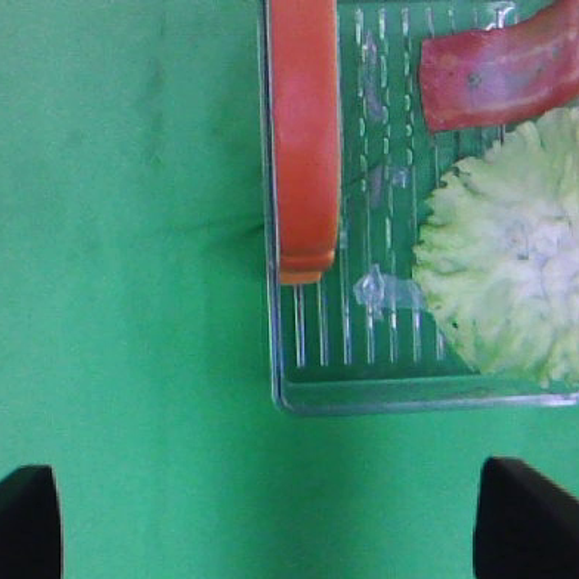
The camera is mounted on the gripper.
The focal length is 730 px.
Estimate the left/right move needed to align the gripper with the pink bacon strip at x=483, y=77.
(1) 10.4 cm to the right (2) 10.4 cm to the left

1

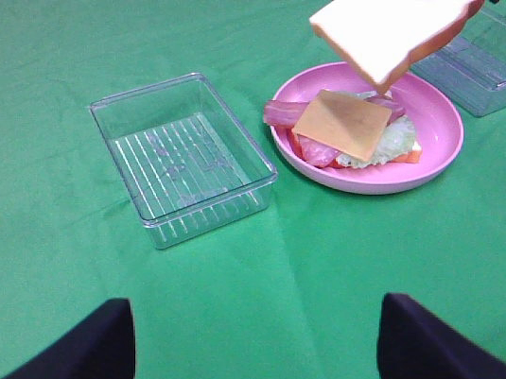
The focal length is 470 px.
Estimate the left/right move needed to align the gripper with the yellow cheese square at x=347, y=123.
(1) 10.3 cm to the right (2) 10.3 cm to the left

1

